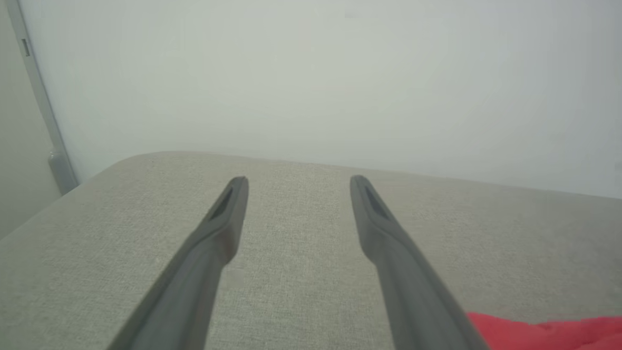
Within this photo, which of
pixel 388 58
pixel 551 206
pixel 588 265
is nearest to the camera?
pixel 588 265

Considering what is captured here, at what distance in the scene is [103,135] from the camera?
2.145 feet

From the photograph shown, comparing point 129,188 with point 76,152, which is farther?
point 76,152

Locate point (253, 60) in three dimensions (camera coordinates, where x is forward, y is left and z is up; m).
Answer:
(0.541, 0.122, 0.246)

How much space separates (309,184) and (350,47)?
1.025 feet

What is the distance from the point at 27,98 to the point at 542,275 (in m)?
1.017

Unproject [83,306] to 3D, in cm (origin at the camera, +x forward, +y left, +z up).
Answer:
(20.7, 18.7, -10.9)

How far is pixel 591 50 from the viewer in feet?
1.606

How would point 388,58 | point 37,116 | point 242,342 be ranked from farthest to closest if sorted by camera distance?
point 37,116 → point 388,58 → point 242,342

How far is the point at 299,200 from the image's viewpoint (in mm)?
352

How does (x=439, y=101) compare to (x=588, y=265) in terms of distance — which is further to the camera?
(x=439, y=101)

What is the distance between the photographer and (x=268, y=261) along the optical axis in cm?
25.8

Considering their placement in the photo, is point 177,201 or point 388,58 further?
point 388,58

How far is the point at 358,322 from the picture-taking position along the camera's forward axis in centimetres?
21.6

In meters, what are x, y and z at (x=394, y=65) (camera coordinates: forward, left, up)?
(0.530, -0.173, 0.229)

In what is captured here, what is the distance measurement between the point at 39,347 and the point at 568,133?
0.919m

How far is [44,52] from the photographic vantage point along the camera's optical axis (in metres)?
0.557

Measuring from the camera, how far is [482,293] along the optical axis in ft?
0.808

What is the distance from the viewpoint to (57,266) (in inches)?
9.38

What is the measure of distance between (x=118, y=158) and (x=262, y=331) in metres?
0.702

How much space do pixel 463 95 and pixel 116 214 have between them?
2.146 feet

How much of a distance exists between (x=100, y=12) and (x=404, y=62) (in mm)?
648

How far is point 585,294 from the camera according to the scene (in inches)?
9.91
